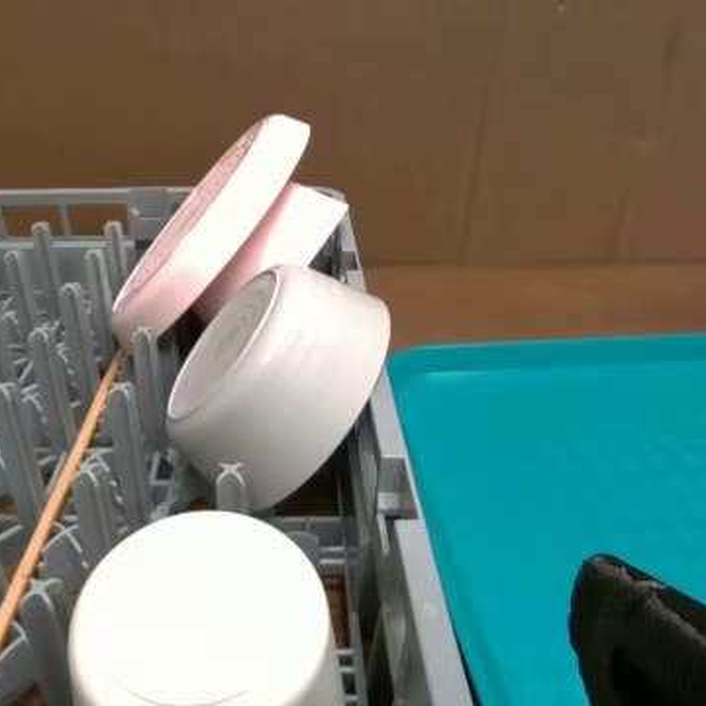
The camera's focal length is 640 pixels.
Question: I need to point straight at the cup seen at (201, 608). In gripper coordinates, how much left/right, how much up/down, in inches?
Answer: left 0.6 in; down 1.5 in

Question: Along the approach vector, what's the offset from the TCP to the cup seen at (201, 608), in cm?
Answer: 2.9 cm

